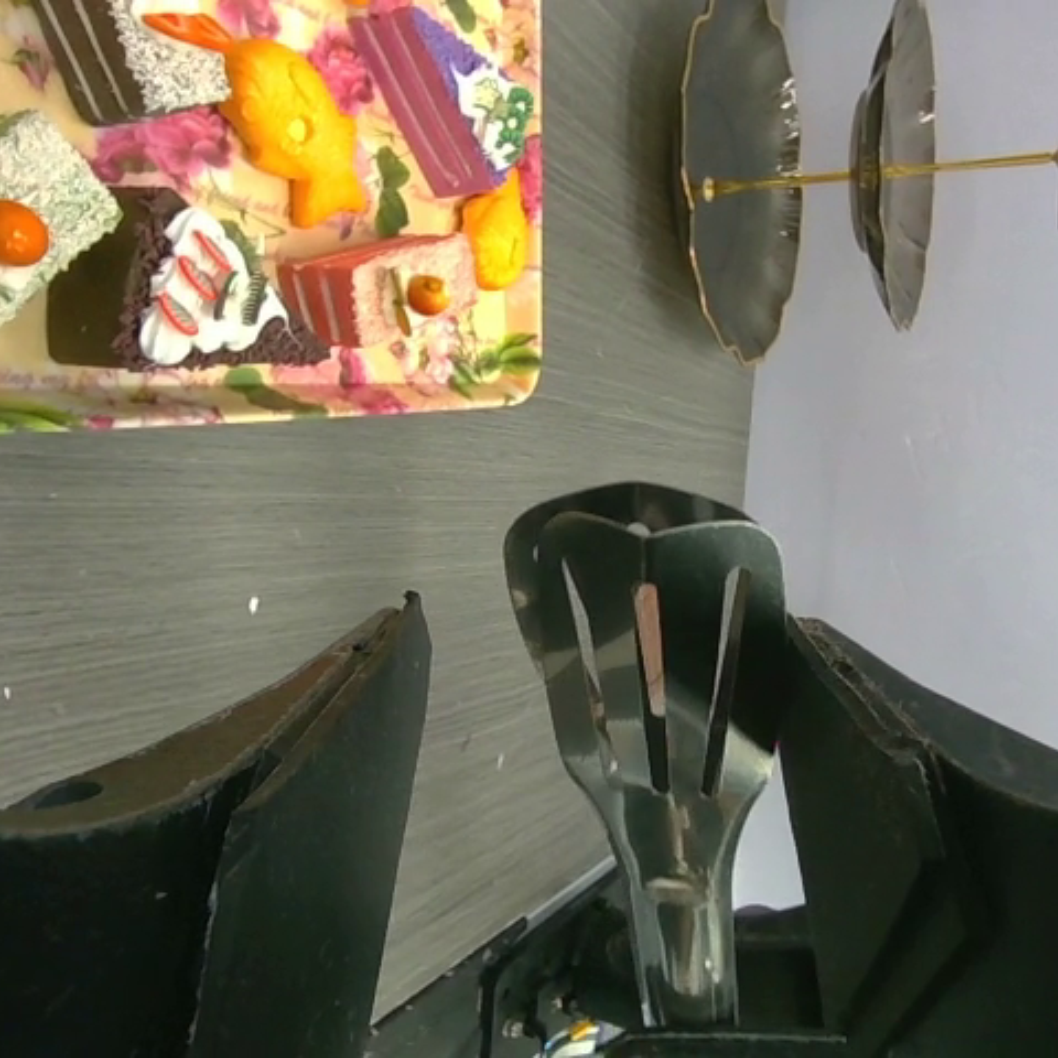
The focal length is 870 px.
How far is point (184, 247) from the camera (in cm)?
21.8
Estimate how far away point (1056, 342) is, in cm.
68.3
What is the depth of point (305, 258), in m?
0.293
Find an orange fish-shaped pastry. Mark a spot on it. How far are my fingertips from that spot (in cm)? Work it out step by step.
Where the fingertips would meet: pixel (604, 640), depth ≈ 14.9 cm
Orange fish-shaped pastry: pixel (281, 109), depth ≈ 26.1 cm
Forward = object depth - fingertip depth = 26.1 - 14.9 = 11.2 cm
Right of the fingertips ≈ -10.1 cm
Down from the fingertips ≈ -14.7 cm
Total distance = √(forward² + right² + down²) = √(11.2² + (-10.1)² + (-14.7)²) = 21.1 cm
